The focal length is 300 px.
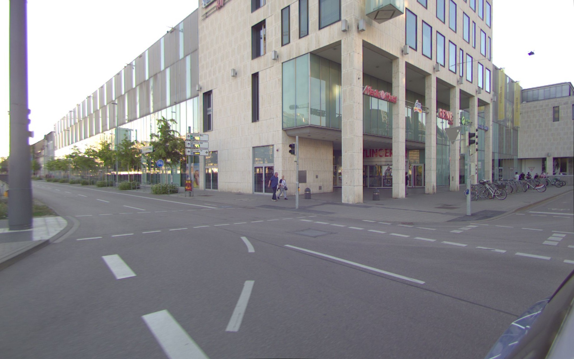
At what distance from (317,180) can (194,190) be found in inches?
470

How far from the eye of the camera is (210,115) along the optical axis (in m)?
28.1

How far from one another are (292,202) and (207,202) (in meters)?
5.43

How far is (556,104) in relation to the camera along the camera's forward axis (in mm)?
51349

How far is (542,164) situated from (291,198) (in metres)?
60.2

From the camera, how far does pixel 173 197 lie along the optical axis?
21911 mm

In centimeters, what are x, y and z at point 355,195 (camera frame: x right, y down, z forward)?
(407, 107, 1668)

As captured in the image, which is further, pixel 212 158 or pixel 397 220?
pixel 212 158

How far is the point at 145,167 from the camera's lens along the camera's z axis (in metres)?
39.9

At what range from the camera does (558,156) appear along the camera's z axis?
176 feet

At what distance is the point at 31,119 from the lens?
8.41 m

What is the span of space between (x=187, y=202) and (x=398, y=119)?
14582 mm

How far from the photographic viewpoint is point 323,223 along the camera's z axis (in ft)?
31.1

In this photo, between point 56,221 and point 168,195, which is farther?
point 168,195

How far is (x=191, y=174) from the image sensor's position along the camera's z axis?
30705 millimetres

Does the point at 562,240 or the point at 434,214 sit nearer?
the point at 562,240

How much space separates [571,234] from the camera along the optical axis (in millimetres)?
7738

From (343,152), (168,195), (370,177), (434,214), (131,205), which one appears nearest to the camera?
(434,214)

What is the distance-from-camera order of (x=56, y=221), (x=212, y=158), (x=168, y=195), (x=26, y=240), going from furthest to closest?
1. (x=212, y=158)
2. (x=168, y=195)
3. (x=56, y=221)
4. (x=26, y=240)

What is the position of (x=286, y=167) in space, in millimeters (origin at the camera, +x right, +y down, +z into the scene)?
(254, -592, 21047)

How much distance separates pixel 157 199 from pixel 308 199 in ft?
32.7

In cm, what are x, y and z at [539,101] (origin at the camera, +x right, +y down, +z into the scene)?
(4576, -1287, 5306)

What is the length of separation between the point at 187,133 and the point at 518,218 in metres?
20.1
